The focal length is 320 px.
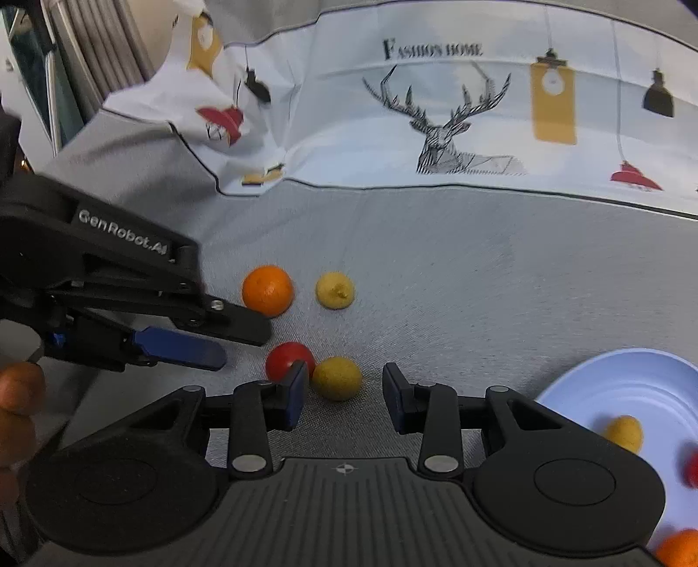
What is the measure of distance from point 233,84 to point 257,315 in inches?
13.78

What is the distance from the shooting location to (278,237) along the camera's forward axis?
0.988 ft

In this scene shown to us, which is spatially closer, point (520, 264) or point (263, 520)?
point (263, 520)

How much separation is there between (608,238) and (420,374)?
21.3 cm

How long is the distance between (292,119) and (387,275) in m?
0.327

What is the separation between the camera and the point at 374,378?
197mm

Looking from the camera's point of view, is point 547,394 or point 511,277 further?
point 511,277

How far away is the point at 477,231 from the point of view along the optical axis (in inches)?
10.14

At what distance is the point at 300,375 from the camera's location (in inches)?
4.62

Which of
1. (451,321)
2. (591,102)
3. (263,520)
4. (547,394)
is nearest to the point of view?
(263,520)

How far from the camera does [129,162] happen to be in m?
0.257

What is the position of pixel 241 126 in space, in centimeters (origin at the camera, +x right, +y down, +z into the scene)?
(-13.6, -21.7, 37.3)

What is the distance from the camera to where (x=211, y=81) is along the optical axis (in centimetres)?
32.9

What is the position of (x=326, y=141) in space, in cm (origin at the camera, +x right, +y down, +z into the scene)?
(-2.7, -21.0, 42.1)

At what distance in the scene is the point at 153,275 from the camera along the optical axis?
97mm

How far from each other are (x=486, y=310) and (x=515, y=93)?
0.310 meters

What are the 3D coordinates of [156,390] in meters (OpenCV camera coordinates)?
(-0.149, 0.078, 0.219)

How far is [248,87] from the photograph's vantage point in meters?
0.375

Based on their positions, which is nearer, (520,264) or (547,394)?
(547,394)

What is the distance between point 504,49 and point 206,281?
0.438 m

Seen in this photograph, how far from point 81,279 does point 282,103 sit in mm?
425

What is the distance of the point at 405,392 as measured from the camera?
99 millimetres

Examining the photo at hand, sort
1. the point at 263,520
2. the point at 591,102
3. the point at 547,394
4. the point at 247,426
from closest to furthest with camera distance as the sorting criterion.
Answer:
the point at 263,520
the point at 247,426
the point at 547,394
the point at 591,102
